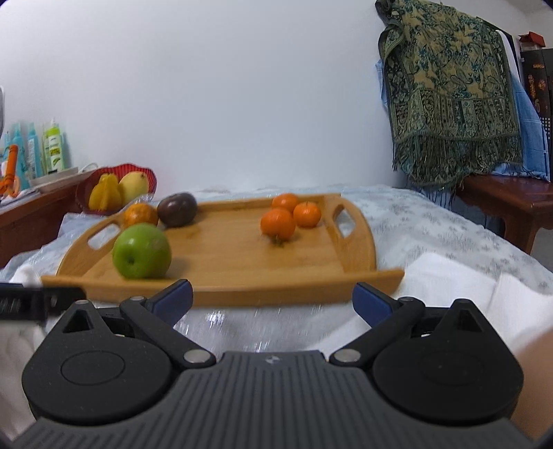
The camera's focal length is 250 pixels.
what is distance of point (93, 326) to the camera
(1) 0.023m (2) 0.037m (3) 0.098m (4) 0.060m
(4) 0.060m
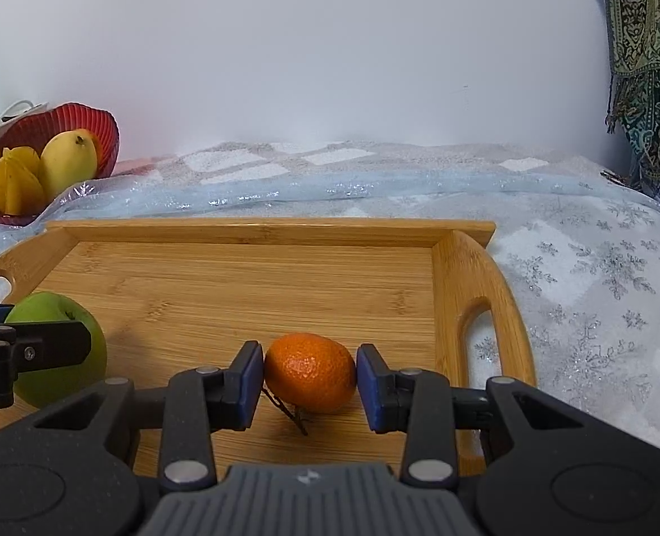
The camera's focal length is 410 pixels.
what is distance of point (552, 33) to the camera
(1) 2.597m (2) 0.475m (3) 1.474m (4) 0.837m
(2) 0.475m
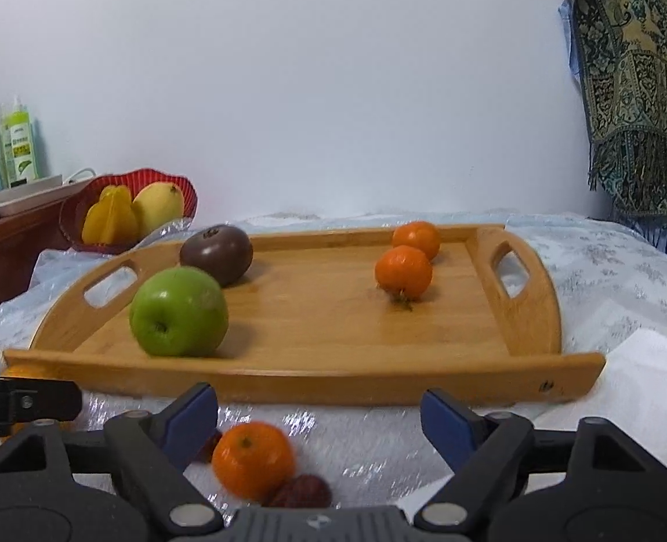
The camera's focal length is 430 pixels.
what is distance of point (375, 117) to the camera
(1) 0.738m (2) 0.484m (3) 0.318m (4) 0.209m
(1) 0.738m
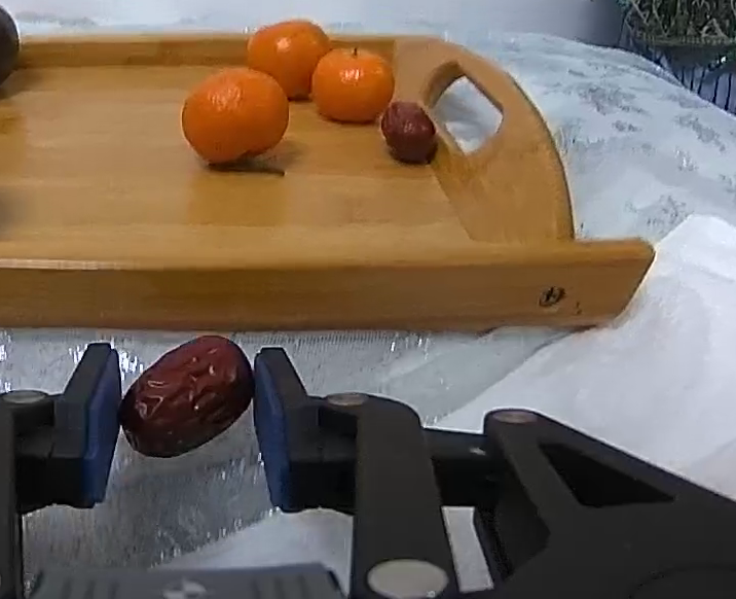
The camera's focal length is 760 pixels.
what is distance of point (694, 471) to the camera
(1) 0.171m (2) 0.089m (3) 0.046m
(1) 0.171m
